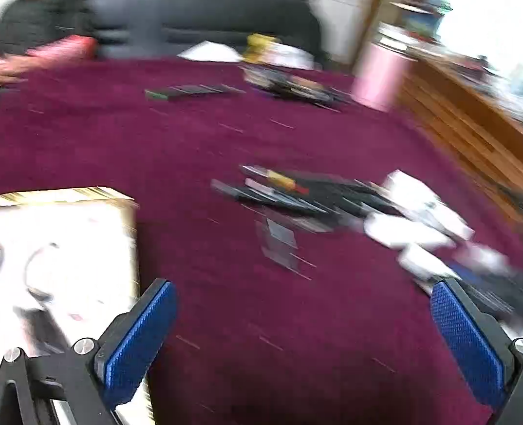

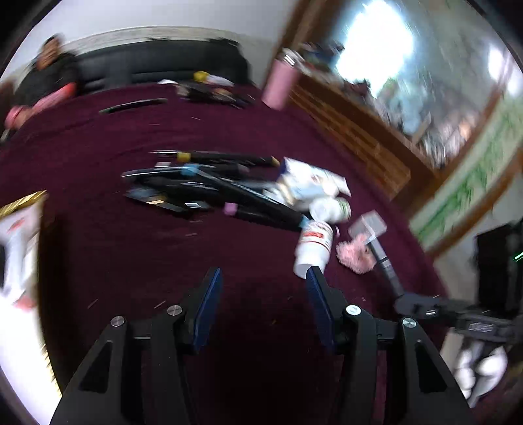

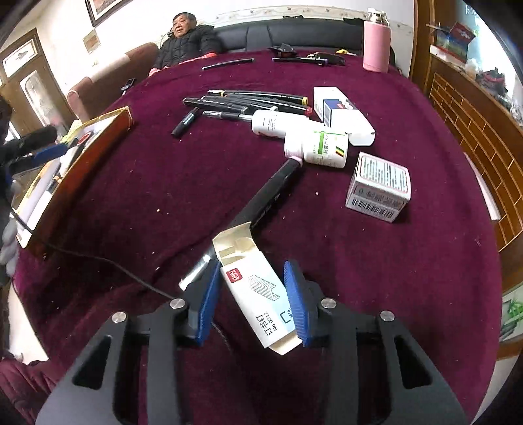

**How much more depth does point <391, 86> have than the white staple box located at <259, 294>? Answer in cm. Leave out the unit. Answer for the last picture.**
17.2

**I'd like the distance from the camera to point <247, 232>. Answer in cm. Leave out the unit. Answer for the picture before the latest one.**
22.3

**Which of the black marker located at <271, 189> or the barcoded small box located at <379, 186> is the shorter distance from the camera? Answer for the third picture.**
barcoded small box

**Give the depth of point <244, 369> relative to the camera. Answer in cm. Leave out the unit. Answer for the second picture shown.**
13.4

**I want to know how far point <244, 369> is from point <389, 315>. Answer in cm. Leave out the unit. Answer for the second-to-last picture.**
20.0

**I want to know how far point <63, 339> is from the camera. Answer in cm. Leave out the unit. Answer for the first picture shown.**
16.8

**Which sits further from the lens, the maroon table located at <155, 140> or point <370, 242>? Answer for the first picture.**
maroon table located at <155, 140>

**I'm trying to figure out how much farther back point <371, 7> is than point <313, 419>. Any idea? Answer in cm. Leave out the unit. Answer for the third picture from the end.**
109.4

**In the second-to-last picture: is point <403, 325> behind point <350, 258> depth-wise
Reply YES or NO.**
NO.

